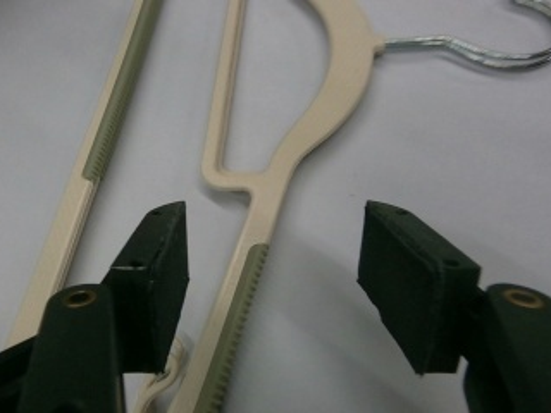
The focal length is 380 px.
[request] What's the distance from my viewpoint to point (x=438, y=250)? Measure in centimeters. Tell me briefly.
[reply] Roughly 7.6 cm from the viewpoint.
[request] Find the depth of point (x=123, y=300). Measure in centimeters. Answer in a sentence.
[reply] The depth is 6.7 cm.
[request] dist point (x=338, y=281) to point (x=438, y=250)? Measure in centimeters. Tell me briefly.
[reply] About 5.8 cm, straight-line.
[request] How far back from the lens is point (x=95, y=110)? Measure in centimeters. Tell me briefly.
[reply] Around 17.9 cm.
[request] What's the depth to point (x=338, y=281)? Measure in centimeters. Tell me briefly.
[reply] About 13.0 cm.
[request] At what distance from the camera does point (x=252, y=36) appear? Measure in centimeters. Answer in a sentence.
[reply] It's about 19.5 cm away.
